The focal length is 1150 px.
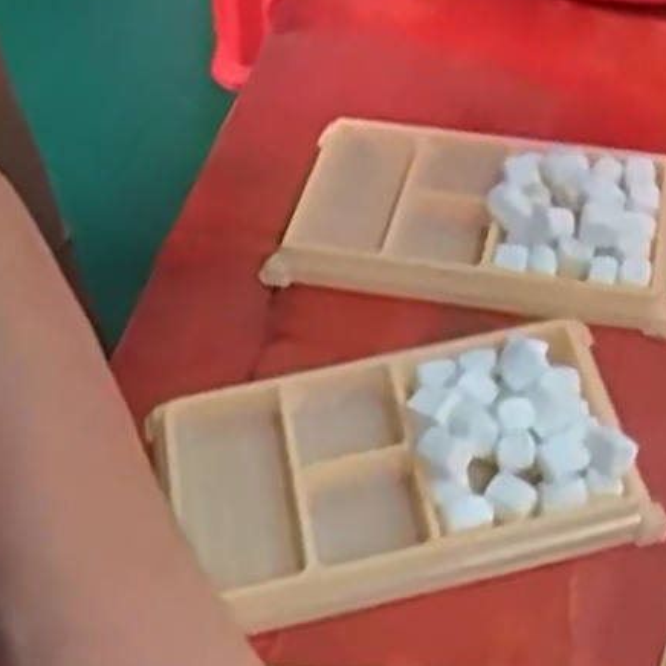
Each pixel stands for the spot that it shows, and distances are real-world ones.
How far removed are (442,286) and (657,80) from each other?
13.9cm

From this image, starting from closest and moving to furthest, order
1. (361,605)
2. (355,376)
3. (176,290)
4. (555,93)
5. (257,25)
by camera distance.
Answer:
(361,605), (355,376), (176,290), (555,93), (257,25)

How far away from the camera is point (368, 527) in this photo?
34.1 centimetres

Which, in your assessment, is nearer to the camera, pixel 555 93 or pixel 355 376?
pixel 355 376

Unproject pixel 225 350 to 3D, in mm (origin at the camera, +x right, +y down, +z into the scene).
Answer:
(-35, 5, 384)

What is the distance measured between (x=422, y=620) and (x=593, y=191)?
0.156 meters

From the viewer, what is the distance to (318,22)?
1.603 feet

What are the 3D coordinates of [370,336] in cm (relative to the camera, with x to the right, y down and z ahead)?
(1.3, 0.1, 38.1)

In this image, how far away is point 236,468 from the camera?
360mm

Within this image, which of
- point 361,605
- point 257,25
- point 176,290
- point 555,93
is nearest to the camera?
point 361,605

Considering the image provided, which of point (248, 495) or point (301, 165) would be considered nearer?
point (248, 495)

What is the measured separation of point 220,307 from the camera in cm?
40.0

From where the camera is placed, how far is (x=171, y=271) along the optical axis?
41.0cm

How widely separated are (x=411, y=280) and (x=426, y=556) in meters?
0.104

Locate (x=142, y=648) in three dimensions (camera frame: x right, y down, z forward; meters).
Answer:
(-0.038, 0.064, 0.250)

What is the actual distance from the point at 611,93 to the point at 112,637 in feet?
0.959

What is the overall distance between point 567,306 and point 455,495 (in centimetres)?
8.0

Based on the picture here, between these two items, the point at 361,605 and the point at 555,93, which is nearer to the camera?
the point at 361,605

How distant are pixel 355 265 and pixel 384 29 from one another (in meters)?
0.147

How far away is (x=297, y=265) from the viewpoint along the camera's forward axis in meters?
0.392

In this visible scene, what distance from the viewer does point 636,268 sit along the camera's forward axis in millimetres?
365

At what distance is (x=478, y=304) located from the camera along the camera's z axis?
1.233 ft

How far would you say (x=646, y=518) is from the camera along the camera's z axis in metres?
0.317
